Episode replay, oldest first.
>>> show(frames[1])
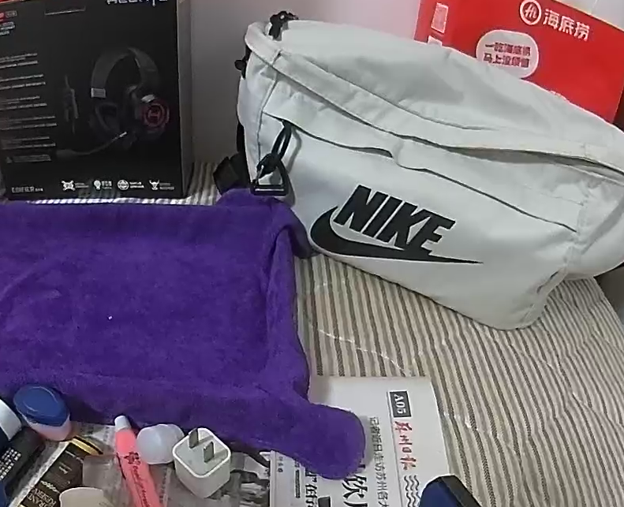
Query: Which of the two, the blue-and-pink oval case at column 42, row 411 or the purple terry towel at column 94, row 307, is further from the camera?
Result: the purple terry towel
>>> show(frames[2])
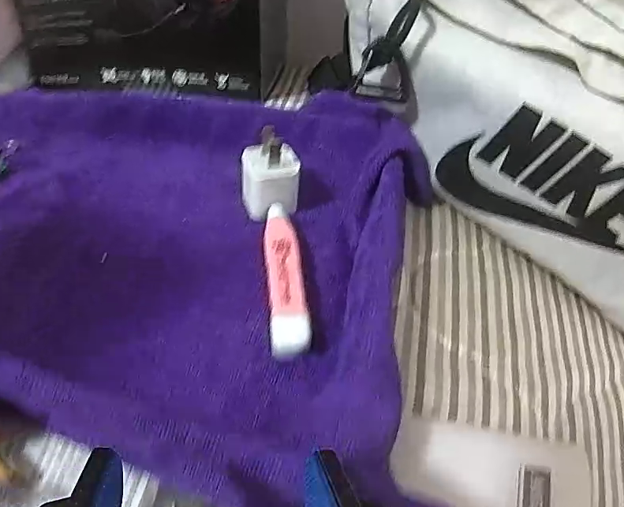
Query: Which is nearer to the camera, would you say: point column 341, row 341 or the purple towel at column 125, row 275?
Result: point column 341, row 341
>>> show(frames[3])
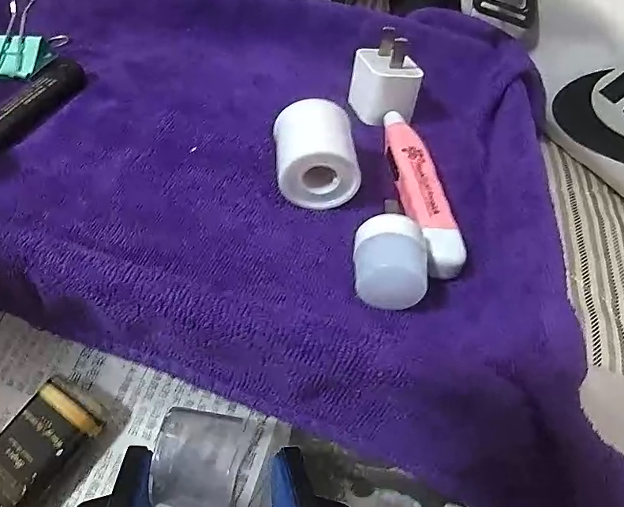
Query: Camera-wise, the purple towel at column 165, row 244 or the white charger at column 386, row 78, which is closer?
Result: the purple towel
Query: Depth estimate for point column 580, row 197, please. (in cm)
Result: 22.5 cm
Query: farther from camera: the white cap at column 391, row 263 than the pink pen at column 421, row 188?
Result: no
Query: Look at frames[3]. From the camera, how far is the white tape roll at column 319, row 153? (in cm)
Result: 15.9 cm
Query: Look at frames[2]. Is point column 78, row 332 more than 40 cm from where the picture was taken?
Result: no
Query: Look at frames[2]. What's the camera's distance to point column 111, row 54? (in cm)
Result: 34.8 cm
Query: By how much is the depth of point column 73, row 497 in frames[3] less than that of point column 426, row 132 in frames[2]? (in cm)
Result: 15.2 cm
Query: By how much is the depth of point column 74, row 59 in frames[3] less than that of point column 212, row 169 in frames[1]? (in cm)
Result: 33.0 cm
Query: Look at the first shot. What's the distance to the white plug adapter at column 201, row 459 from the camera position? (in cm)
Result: 23.9 cm
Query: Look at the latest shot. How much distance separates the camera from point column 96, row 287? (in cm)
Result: 11.0 cm
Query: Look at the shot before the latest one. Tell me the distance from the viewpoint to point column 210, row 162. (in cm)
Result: 28.9 cm
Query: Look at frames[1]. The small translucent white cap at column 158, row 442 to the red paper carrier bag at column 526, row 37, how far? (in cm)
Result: 47.6 cm
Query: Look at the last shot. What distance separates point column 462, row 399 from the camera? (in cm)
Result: 10.2 cm
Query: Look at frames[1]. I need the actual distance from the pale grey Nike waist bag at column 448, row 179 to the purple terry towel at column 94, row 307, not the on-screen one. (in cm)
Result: 29.4 cm
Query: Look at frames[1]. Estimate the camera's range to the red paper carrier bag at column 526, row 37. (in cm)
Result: 41.6 cm
